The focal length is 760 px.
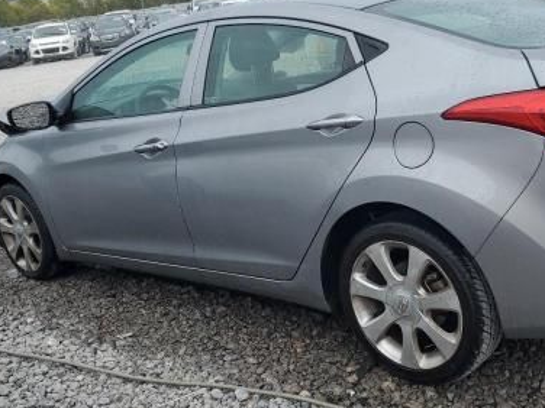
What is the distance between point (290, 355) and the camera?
11.3 feet

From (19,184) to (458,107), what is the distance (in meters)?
3.10

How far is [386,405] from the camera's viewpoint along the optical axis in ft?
9.64

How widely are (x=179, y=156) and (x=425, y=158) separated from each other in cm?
134

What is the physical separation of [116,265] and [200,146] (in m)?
1.12

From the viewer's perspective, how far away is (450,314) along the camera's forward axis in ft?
9.24

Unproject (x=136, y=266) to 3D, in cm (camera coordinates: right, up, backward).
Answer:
(-71, -33, -409)

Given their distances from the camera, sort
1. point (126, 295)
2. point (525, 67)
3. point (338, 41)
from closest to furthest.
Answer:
point (525, 67) → point (338, 41) → point (126, 295)

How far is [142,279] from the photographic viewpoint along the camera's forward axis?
4.63 meters

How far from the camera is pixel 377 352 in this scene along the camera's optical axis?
3023 millimetres

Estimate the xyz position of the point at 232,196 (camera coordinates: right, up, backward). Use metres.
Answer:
(-0.17, 0.04, -3.31)

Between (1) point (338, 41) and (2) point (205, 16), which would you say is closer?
(1) point (338, 41)

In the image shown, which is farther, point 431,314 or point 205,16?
point 205,16

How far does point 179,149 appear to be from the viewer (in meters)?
3.53

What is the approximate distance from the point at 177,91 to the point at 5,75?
24.2 metres

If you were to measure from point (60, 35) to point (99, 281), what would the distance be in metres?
27.2

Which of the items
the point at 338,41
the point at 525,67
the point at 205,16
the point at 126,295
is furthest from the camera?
the point at 126,295

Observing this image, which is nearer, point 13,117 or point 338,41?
point 338,41

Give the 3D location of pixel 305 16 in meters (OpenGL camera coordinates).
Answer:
(0.14, 0.79, -3.18)

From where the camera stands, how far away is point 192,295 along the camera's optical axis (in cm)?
427

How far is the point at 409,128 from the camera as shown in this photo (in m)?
2.65

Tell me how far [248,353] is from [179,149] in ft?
3.25

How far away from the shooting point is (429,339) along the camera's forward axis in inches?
113
